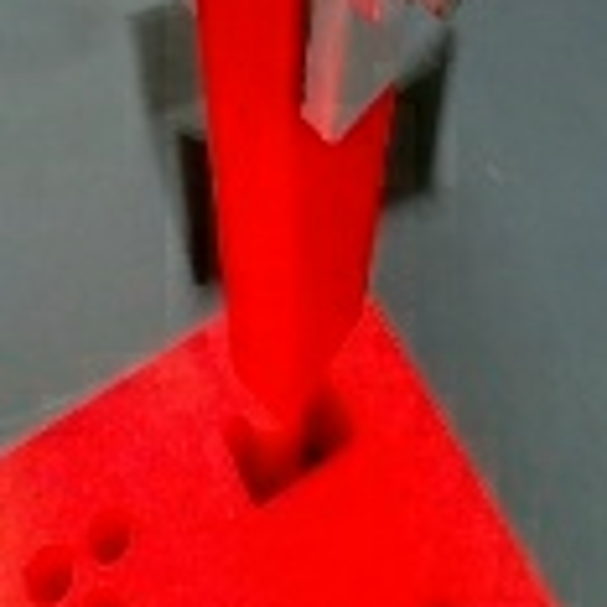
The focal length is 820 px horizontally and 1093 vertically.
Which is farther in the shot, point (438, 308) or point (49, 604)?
point (438, 308)

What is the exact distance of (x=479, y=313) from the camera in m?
0.363

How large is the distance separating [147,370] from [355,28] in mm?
184

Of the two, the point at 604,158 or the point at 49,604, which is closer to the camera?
the point at 49,604

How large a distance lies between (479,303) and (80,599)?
0.642ft

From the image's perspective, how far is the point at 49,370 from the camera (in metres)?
0.346

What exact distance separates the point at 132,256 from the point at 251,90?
23.6 cm

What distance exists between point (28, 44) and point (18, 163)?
6.7cm

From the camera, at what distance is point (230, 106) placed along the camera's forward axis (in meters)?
0.156

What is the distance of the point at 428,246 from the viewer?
37.8cm

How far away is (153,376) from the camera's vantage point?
0.289m

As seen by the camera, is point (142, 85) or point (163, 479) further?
point (142, 85)

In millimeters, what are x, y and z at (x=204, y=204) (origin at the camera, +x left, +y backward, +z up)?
(41, -336, 31)

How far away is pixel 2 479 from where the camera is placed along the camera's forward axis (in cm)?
27.1

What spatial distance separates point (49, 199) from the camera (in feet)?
1.263

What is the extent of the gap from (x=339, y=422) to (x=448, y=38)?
0.129 m

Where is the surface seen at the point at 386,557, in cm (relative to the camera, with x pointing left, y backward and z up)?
(-2.5, -26.5, -5.9)

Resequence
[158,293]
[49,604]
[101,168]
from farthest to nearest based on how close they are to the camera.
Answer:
[101,168], [158,293], [49,604]

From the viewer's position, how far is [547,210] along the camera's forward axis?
15.30 inches

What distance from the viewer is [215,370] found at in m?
0.291

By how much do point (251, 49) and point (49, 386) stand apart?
0.766 ft

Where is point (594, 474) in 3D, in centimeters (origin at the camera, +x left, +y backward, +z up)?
(-11.2, -33.3, -4.9)

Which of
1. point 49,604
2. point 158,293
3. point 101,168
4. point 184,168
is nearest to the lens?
point 49,604
